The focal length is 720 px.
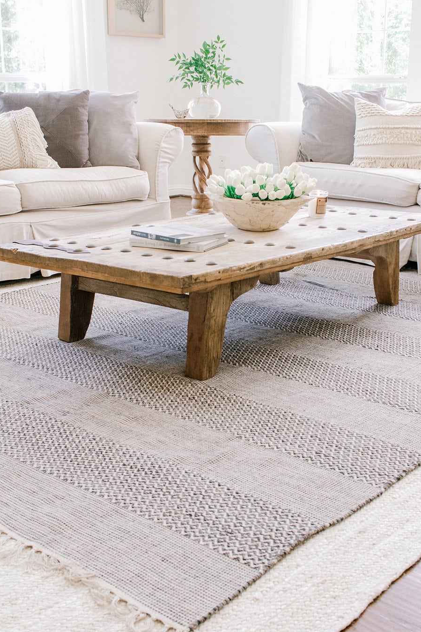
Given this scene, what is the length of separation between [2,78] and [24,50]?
26 centimetres

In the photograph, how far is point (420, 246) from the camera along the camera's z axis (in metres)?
3.47

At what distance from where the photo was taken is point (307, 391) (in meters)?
2.01

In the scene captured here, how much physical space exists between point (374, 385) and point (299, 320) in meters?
0.69

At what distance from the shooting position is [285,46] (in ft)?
16.8

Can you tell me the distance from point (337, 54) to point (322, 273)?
8.05 ft

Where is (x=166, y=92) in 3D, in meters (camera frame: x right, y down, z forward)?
(-0.37, -1.88, 6.04)

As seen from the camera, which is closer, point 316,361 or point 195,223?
point 316,361

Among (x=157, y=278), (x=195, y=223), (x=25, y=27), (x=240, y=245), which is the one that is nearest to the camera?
(x=157, y=278)

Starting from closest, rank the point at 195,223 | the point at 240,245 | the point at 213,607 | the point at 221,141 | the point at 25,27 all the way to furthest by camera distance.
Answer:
the point at 213,607
the point at 240,245
the point at 195,223
the point at 25,27
the point at 221,141

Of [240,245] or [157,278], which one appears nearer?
[157,278]

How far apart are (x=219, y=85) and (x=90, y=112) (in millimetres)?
2019

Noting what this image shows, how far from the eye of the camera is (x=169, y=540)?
4.27 feet

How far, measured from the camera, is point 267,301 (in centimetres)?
296

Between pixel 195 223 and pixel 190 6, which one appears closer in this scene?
pixel 195 223

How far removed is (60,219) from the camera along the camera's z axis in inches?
132

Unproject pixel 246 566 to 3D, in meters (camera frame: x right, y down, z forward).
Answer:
(0.06, 0.43, 1.23)

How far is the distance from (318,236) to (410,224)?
0.46 meters

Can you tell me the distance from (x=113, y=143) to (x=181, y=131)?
37cm

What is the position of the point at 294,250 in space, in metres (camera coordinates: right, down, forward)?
(0.26, -0.20, 2.19)

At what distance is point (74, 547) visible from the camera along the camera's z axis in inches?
50.3

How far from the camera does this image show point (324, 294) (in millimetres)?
3081

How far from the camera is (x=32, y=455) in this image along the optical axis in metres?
1.63
